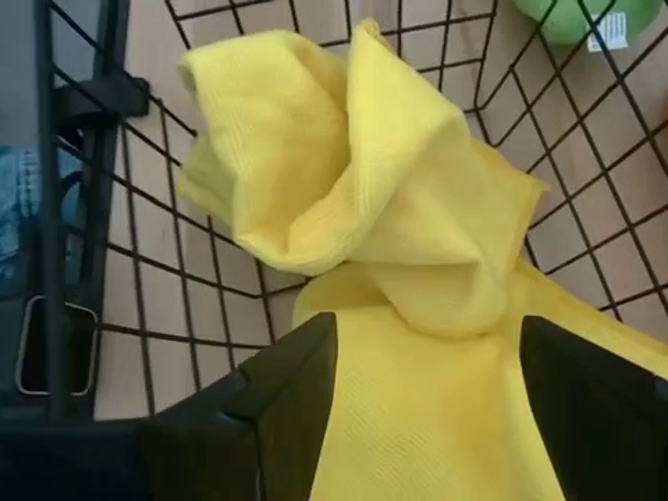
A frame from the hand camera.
> Would going 20 centimeters forward leave the gripper's fingertips short of the yellow towel at 294,187? True or false?
False.
> Quick check: is the hand left or right of the yellow towel at 294,187 in the frame?
Right.
> Considering only down and up in the image, which one backs the gripper off from the yellow towel at 294,187?
Down.
